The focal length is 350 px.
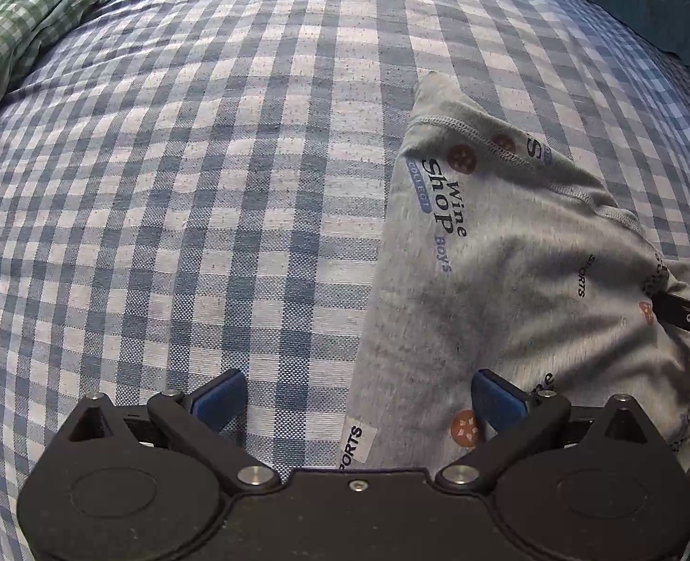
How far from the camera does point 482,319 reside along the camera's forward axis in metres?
0.144

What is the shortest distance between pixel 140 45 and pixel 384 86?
23.7 centimetres

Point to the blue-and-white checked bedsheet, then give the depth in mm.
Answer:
(191, 191), 184 mm

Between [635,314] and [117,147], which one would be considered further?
[117,147]

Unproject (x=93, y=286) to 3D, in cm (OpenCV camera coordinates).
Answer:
(-14.5, 0.2, 16.3)

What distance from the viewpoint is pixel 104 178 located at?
185mm

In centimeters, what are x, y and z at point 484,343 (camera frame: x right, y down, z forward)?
(6.1, 2.7, 14.4)

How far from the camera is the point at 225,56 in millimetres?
223

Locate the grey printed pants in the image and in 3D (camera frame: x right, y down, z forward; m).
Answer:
(508, 266), at (0.076, -0.007, 0.151)

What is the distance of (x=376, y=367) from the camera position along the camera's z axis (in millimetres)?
139

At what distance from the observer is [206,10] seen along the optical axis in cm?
24.9

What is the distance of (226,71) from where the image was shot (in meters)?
0.217

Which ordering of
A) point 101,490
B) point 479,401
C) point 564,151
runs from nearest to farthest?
point 101,490 → point 479,401 → point 564,151

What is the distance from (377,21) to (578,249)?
0.833ft

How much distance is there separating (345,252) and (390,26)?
226 millimetres

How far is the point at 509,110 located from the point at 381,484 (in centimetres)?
26.6

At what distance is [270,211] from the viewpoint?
182 mm

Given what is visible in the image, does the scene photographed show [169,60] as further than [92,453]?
Yes

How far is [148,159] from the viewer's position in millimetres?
190
